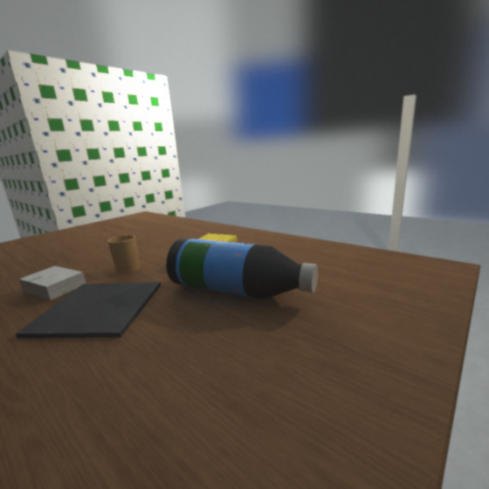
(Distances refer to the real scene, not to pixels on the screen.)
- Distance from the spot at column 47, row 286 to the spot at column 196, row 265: 19.1 cm
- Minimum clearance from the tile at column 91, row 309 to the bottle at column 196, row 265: 2.2 cm
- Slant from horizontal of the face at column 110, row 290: 0 degrees
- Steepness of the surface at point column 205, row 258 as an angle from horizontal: 50 degrees
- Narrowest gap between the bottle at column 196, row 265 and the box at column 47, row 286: 13.3 cm
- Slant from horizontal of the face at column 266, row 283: 89 degrees
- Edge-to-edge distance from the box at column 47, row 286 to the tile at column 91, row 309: 0.5 cm
